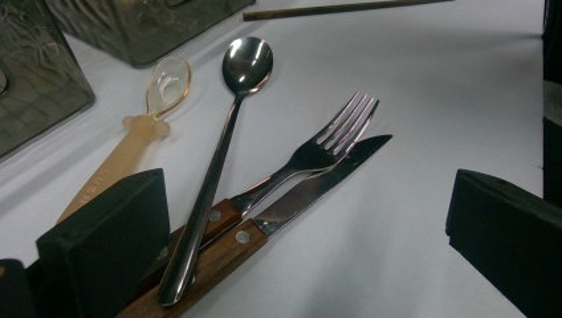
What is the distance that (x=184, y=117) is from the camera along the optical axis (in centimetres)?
18.2

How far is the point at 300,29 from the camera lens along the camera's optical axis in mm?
263

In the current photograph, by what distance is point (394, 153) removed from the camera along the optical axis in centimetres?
17.8

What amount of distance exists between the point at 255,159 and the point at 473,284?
12.3 centimetres

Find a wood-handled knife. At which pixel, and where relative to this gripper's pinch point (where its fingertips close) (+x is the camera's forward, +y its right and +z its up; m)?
(325,180), offset (0.042, 0.014, -0.004)

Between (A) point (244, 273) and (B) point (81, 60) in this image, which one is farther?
(B) point (81, 60)

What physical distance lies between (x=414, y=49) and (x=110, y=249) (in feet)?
0.916

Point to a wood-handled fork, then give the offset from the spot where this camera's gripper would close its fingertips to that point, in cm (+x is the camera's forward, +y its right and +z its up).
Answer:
[321, 146], offset (5.9, 1.5, 1.5)

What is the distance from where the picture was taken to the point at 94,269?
5.7cm

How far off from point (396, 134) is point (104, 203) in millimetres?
172

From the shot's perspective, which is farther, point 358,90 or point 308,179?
point 358,90

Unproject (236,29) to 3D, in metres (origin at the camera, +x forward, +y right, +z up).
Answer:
(0.253, -0.039, 0.114)

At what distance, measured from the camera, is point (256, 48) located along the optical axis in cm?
20.6

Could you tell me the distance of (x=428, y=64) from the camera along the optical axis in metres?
0.245

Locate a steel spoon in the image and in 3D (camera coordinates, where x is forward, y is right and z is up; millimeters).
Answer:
(228, 125), at (175, -32, 20)

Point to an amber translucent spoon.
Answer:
(142, 130)

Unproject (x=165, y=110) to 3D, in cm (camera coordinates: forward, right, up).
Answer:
(18.1, -7.3, 3.0)

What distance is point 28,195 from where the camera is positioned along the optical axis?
0.141m

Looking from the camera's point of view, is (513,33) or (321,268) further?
(513,33)

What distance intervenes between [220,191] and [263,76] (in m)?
0.093

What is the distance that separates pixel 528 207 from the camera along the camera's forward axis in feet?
0.204
